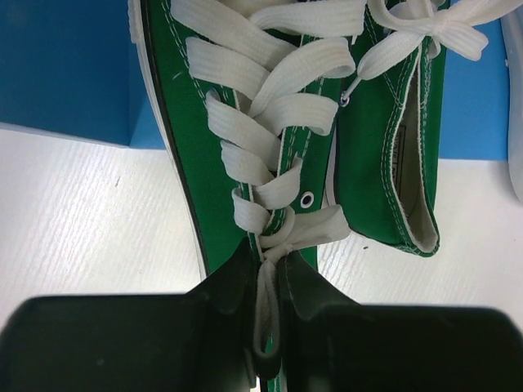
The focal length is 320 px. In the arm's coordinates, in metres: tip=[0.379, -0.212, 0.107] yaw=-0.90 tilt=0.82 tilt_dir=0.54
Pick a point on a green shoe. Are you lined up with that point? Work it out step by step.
Green shoe: pixel (243, 97)
Spot straight below the gripper: (253, 215)
Error right in the image ~ -0.013 m
Error up in the image ~ 0.054 m
Image right, in the arm's axes = (cos(yaw), sin(yaw)) = (cos(-0.90), sin(-0.90)) = (0.622, -0.783)
Image up, in the arm's axes = (-sin(yaw), cos(yaw)) = (0.783, 0.622)
Move = error right * image right + error up * image up = -0.013 * (0.622, -0.783) + 0.054 * (0.783, 0.622) = (0.034, 0.044) m
Target = tip + move = (0.379, -0.212) + (0.034, 0.044) = (0.413, -0.168) m
Length of the move = sqrt(0.034**2 + 0.044**2) = 0.056 m
Lined up (within 0.02 m)? 0.056 >= 0.02, so no
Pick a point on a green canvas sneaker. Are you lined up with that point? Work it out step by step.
Green canvas sneaker: pixel (384, 158)
Spot straight below the gripper: (253, 215)
Error right in the image ~ 0.064 m
Error up in the image ~ 0.037 m
Image right, in the arm's axes = (cos(yaw), sin(yaw)) = (cos(-0.90), sin(-0.90)) = (0.622, -0.783)
Image up, in the arm's axes = (-sin(yaw), cos(yaw)) = (0.783, 0.622)
Move = error right * image right + error up * image up = 0.064 * (0.622, -0.783) + 0.037 * (0.783, 0.622) = (0.069, -0.027) m
Target = tip + move = (0.379, -0.212) + (0.069, -0.027) = (0.448, -0.239) m
Length of the move = sqrt(0.069**2 + (-0.027)**2) = 0.074 m
Lined up (within 0.02 m)? 0.074 >= 0.02, so no
